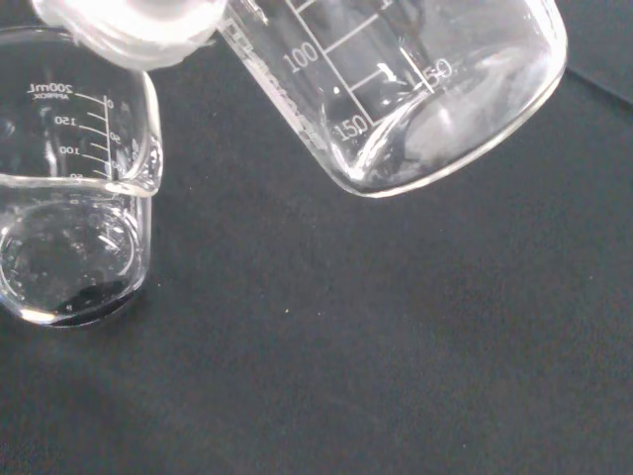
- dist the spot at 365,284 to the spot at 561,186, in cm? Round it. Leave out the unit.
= 16
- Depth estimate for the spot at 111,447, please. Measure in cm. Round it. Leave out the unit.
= 23
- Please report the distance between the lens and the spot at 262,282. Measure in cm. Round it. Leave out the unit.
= 28
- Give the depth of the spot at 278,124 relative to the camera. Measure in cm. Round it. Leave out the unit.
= 34
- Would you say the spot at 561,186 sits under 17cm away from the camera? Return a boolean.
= false
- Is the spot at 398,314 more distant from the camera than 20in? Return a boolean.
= false
